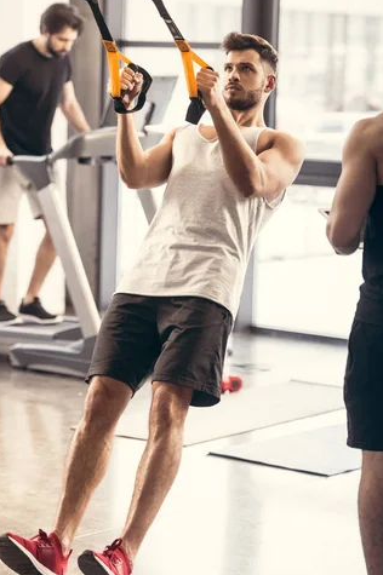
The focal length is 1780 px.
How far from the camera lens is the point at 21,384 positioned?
8218 mm

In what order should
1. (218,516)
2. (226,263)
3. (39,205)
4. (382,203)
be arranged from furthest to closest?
(39,205) > (218,516) > (226,263) > (382,203)

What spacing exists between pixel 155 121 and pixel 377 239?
14.6ft

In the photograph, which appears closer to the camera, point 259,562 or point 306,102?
point 259,562

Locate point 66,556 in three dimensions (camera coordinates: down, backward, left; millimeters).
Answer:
(677, -4476, 316)

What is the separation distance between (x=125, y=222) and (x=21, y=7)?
194cm

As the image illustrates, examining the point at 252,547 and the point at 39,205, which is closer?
the point at 252,547

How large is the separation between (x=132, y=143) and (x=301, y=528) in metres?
1.33

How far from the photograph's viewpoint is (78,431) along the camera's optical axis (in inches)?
178

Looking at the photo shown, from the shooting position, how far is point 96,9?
460cm

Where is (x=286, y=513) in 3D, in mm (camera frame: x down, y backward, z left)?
(705, -5538, -296)

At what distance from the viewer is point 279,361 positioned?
9.26 meters

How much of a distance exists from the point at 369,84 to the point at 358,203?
5857mm

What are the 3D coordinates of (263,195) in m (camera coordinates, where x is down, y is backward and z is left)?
(-0.24, -4.69, -0.19)

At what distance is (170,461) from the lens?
14.4 ft

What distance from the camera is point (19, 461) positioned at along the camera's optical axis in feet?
20.6

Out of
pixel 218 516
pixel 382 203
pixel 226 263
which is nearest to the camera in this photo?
pixel 382 203

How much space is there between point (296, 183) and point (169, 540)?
16.5ft

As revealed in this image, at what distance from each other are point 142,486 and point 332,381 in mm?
4290

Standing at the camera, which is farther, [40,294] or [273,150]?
[40,294]

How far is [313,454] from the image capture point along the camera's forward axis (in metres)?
6.57

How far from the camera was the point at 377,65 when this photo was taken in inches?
377

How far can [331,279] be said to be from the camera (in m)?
10.3
